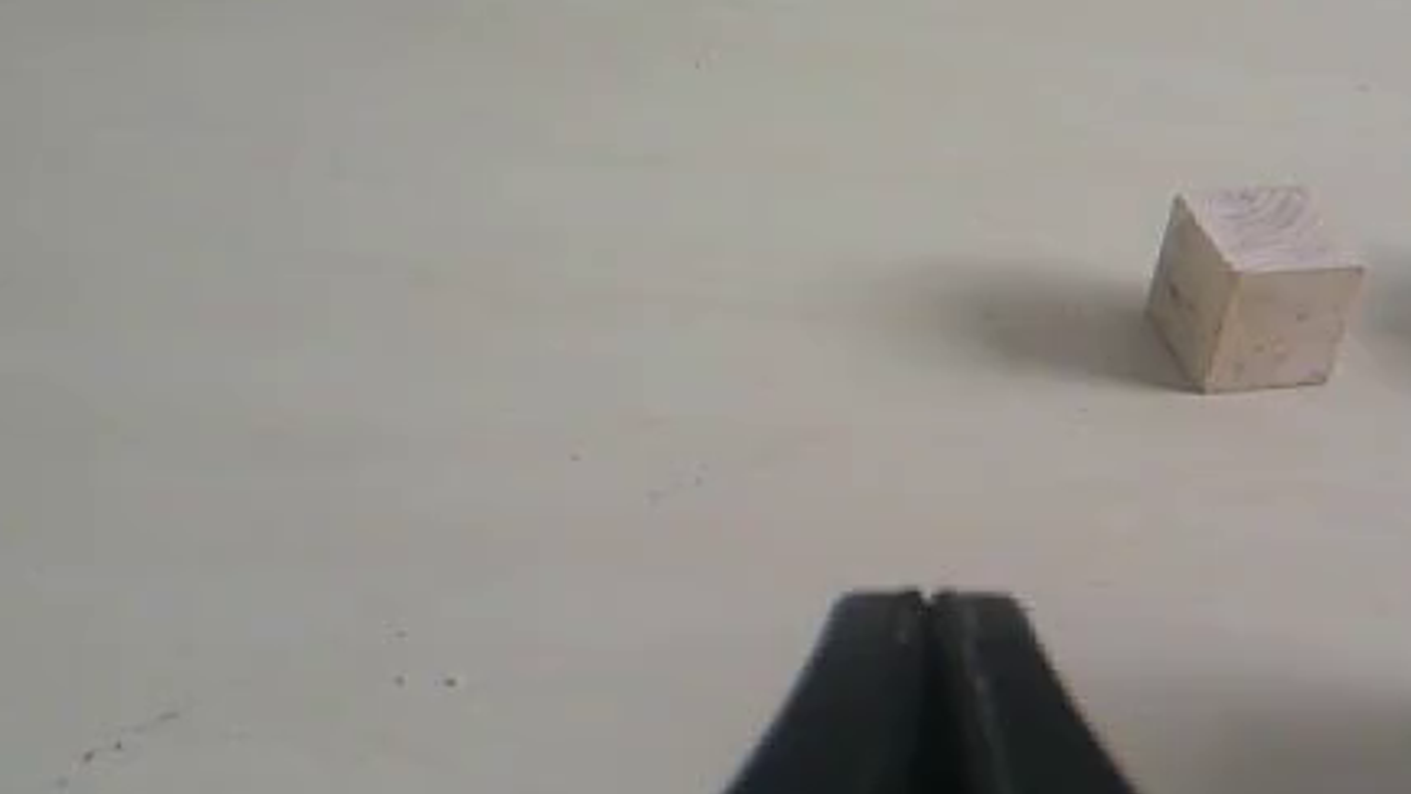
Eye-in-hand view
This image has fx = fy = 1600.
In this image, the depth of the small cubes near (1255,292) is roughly 41.1 centimeters.
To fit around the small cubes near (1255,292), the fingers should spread 5.7 centimeters.
